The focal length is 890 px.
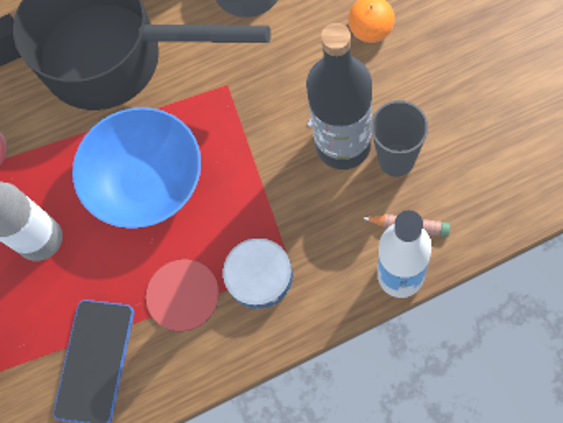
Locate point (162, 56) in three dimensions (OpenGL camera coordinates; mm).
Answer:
(-166, 216, -1263)

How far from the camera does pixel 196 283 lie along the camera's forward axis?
1157 mm

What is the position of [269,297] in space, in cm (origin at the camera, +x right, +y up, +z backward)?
(-1.5, -10.5, -111.1)

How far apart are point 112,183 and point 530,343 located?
3.765ft

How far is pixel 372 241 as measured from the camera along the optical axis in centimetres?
115.7

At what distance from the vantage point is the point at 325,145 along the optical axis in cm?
112.5

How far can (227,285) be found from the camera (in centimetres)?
112.1

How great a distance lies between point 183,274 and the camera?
1162 millimetres

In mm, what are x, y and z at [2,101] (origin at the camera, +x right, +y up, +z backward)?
(-381, 152, -1264)

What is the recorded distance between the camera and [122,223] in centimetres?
115.8

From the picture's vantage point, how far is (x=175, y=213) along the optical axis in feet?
3.751

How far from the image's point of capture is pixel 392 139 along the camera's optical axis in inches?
46.30

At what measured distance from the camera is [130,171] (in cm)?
121.0
